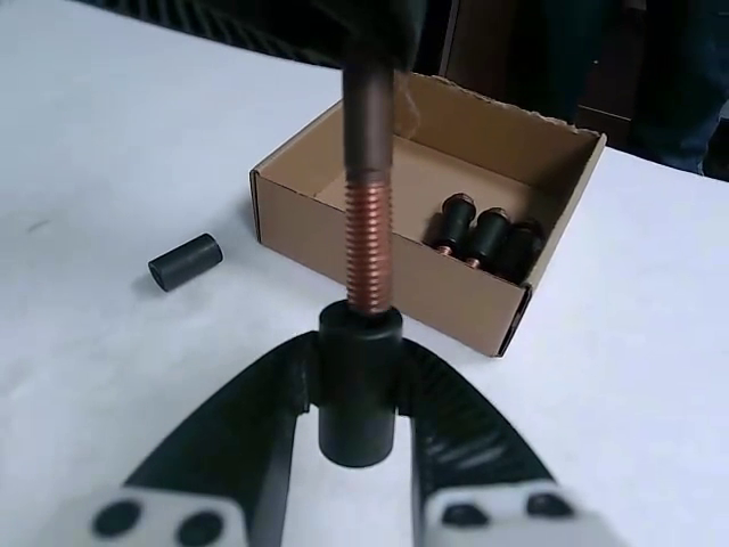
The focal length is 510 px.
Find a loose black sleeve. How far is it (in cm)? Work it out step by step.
Location: (183, 262)
Edges: (154, 279), (218, 246)
Size in pixels = √((218 − 154)² + (279 − 246)²) = 72 px
True size ≈ 3.6 cm
Distance from the camera = focal length × true size ÷ size in pixels = 510 × 3.6 ÷ 72 = 25.5 cm
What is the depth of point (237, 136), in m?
0.374
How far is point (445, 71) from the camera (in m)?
1.248
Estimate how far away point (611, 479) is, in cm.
21.6
